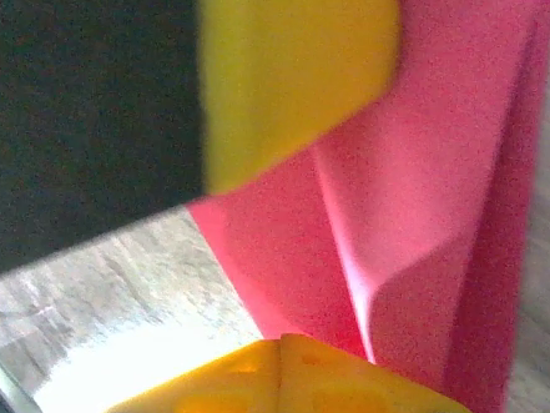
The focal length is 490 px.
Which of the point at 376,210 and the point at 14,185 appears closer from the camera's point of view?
the point at 14,185

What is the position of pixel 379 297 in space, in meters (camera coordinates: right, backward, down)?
(0.020, -0.092, 0.017)

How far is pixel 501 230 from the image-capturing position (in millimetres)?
77

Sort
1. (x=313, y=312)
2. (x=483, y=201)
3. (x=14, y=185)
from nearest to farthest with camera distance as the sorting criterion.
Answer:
(x=14, y=185), (x=483, y=201), (x=313, y=312)

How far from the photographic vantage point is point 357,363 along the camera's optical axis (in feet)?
0.261

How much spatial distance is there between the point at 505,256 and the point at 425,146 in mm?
22

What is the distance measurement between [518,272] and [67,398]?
23.0 cm

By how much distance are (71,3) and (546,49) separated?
6.1 centimetres

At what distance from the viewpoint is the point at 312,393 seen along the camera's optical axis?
7.2cm

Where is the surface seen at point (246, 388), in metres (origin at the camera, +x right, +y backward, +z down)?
(-0.004, -0.073, 0.027)

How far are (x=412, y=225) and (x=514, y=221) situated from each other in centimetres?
1.6

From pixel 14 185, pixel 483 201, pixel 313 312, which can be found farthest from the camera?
pixel 313 312

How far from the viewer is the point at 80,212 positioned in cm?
5.8

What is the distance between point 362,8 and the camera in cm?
6.7

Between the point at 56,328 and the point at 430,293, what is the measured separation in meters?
0.191

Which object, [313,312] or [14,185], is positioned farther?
[313,312]

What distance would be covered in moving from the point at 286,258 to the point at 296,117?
0.054m

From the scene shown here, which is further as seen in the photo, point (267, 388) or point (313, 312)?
point (313, 312)

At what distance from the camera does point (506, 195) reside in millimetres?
75

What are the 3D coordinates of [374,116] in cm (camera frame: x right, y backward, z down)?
(1.8, -8.6, -1.6)

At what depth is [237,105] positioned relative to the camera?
5.6 cm

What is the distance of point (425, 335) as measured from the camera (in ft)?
0.294

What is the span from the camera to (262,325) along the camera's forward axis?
121 millimetres
